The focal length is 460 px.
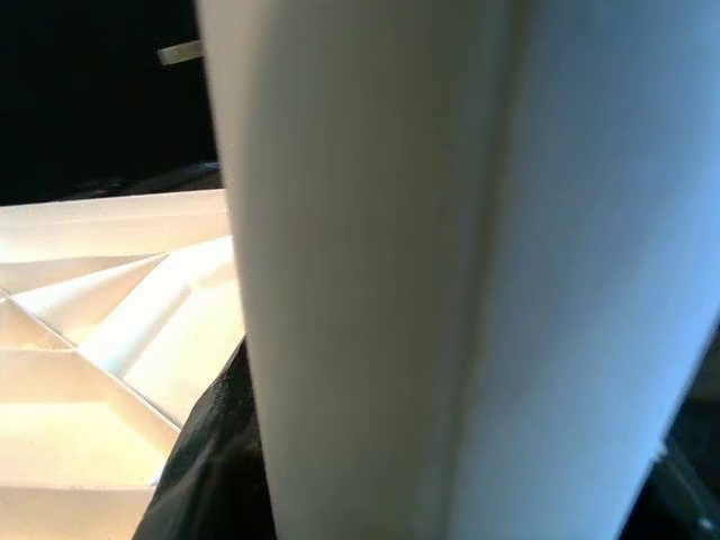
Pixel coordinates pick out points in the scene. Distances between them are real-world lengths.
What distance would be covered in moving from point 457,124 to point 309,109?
15 millimetres

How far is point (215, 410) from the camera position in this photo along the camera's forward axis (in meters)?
0.06

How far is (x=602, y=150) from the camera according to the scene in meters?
0.04

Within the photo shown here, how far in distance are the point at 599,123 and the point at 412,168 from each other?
0.02m

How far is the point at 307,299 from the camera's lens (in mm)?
54

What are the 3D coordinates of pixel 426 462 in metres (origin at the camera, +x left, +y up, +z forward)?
(-0.008, -0.025, 0.057)

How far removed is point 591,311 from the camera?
0.162ft

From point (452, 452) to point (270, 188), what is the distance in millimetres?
39

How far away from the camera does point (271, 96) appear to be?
0.160ft

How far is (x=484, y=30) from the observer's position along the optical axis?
0.04 m

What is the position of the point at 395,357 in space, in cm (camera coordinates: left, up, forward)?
(-0.4, -1.1, 5.2)

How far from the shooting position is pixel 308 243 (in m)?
0.05

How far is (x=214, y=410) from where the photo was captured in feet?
0.21

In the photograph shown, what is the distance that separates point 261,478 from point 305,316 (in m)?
0.03

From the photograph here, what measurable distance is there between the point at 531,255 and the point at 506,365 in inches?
0.51

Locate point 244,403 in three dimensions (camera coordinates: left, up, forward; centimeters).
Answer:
(1.6, -2.0, 6.4)

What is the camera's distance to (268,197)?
5.3 cm
